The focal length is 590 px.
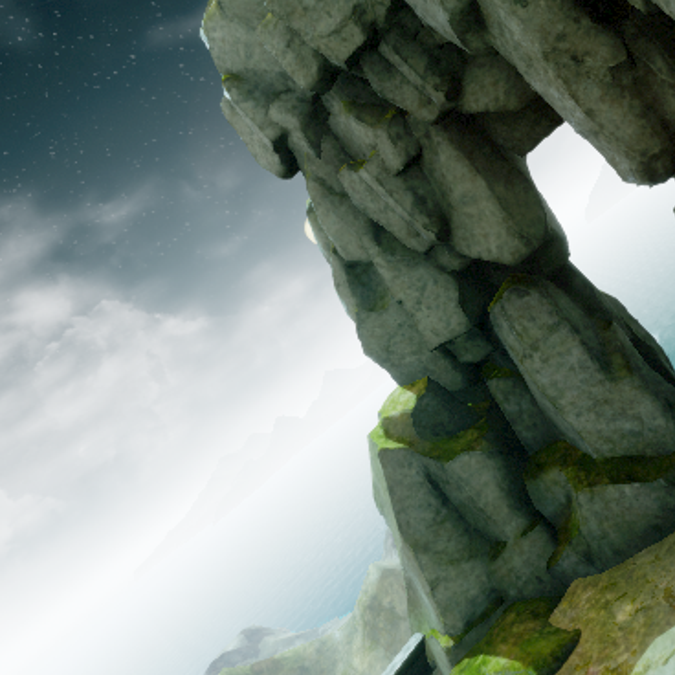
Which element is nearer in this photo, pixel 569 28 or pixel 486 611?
pixel 569 28

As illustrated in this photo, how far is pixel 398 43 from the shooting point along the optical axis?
12.6m

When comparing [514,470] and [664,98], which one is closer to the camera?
[664,98]

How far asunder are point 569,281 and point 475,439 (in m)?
5.27

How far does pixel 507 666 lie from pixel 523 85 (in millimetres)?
12807

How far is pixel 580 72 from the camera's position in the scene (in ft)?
29.8

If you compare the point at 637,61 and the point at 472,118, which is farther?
the point at 472,118

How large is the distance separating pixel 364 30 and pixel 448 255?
245 inches

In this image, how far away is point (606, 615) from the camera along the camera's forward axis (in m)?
12.9

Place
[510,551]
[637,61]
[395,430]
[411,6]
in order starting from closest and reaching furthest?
[637,61], [411,6], [510,551], [395,430]

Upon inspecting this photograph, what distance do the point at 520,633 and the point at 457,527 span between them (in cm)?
318

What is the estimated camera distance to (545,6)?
863 cm

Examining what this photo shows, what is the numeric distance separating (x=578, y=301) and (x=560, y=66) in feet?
26.1

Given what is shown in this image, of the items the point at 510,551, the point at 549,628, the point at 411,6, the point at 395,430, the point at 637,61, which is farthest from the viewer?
the point at 395,430

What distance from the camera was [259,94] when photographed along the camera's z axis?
1760 centimetres

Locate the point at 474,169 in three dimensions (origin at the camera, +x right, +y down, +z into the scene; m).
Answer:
(3.53, -4.31, 14.21)

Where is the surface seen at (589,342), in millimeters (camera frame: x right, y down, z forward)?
(6639, 83, 14729)

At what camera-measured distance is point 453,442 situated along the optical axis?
17.6 metres

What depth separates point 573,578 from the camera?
49.4 ft

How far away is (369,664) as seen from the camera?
4724 cm

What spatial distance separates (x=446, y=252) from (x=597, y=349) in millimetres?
4727

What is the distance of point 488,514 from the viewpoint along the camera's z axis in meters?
16.4

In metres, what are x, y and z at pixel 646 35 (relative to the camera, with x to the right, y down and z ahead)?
(4.99, -4.86, 8.36)
